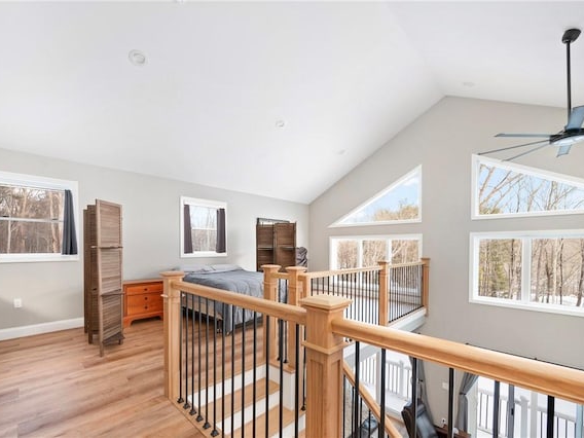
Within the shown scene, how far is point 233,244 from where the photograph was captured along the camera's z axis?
21.0ft

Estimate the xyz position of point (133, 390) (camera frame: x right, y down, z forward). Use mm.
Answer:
(-1370, 1474, 2504)

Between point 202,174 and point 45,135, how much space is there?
2328mm

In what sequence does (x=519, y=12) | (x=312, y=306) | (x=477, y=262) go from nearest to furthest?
(x=312, y=306) < (x=519, y=12) < (x=477, y=262)

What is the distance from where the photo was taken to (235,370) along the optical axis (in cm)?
291

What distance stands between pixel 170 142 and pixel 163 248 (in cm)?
188

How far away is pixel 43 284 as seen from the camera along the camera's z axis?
3.91 metres

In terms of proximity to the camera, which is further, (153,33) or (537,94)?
(537,94)

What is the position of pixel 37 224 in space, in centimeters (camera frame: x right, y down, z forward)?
(-354, 8, 400)

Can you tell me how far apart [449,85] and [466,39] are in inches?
74.4

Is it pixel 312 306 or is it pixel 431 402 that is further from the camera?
pixel 431 402

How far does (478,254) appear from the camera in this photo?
215 inches

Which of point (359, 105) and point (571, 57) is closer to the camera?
point (571, 57)

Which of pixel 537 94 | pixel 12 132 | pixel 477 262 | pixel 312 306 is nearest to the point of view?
pixel 312 306

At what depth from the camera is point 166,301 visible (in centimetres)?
240

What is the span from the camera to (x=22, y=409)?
2.21 metres

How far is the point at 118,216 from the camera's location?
369 cm

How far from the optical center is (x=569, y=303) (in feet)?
15.3

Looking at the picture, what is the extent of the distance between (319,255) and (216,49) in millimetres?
5525

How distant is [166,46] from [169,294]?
8.44ft

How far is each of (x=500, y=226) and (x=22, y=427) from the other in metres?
6.45

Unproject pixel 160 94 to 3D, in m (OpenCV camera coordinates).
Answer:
(-1.63, -1.55, 3.62)

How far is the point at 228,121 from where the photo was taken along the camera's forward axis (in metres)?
4.40
